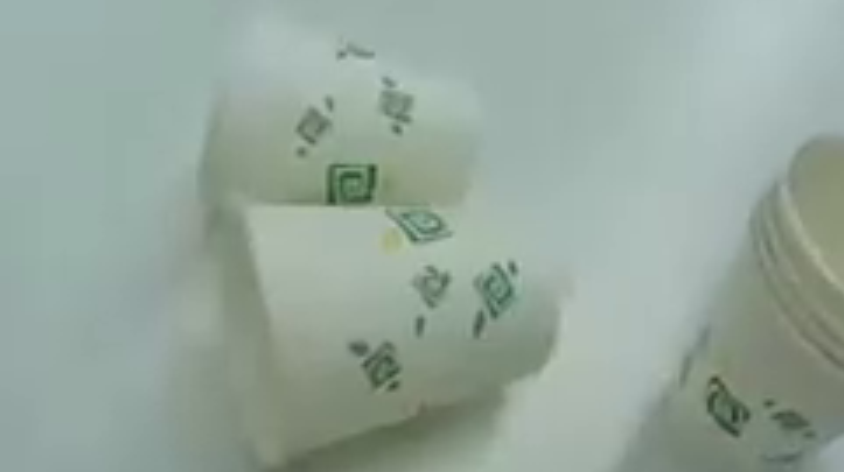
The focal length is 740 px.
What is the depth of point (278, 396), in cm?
16.4
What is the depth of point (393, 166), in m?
0.231
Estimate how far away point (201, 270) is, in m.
0.249
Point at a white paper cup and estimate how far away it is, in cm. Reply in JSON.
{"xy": [320, 120], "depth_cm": 22.3}
